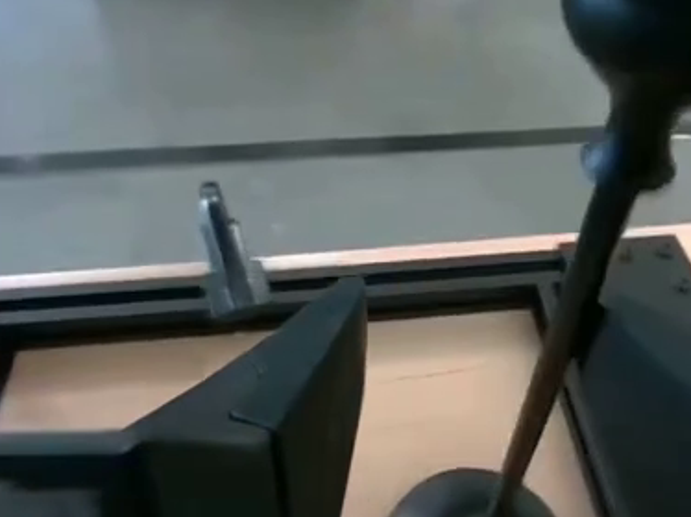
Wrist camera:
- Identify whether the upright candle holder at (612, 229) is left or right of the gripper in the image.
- Right
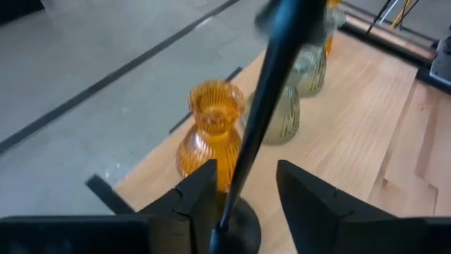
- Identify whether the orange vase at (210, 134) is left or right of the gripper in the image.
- Left
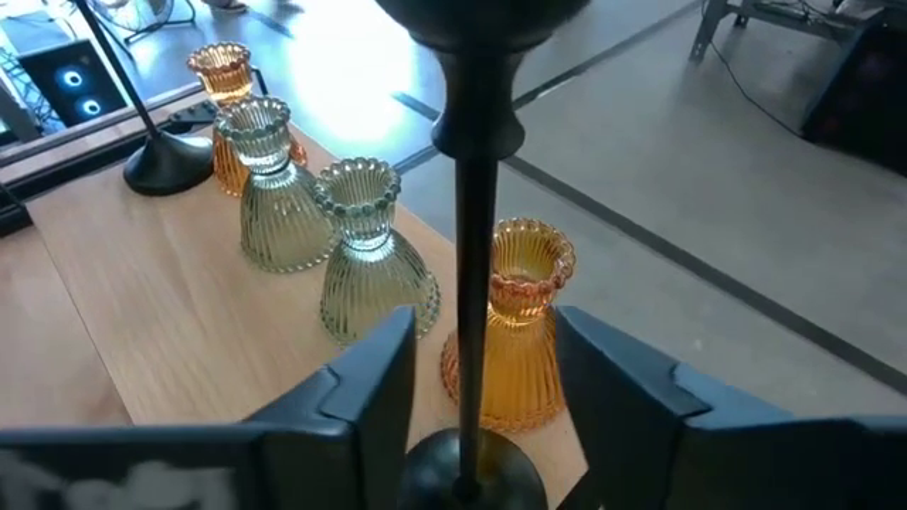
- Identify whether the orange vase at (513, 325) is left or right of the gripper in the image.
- Right
